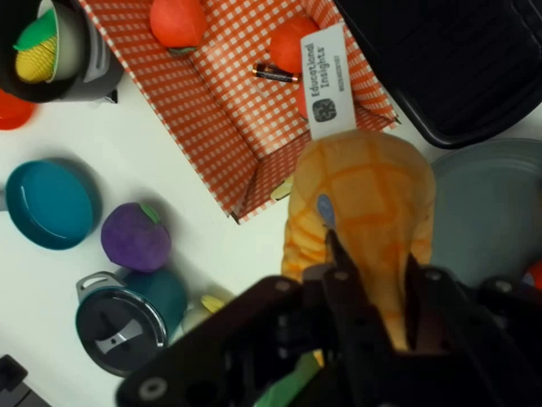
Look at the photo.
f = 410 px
(1) What is the depth value of the purple toy at (136, 237) in centimetres? Leave out the unit.
Solution: 47.1
(2) Of the black pot at (0, 56) and the teal pan at (52, 206), which sits deeper in the scene?
Solution: teal pan
(3) What's the depth to the plushy at (362, 174) in centimetres? Leave out the unit.
Solution: 16.3
(4) Range to point (40, 340) in centimetres? Leave out the unit.
Solution: 61.8
(5) If I'm looking through this camera, how far away is point (87, 323) in centimetres? Leave out the unit.
Solution: 48.2
(6) Give me the depth of point (385, 171). [centimetres] Leave out the unit.
Solution: 16.2
(7) For this image, is the camera closer to point (380, 159) or not, when compared with point (249, 268)? (Y/N)
Solution: Y
(8) What is the distance between the camera and point (402, 21) in centimetres? Leave out the unit.
Solution: 40.8
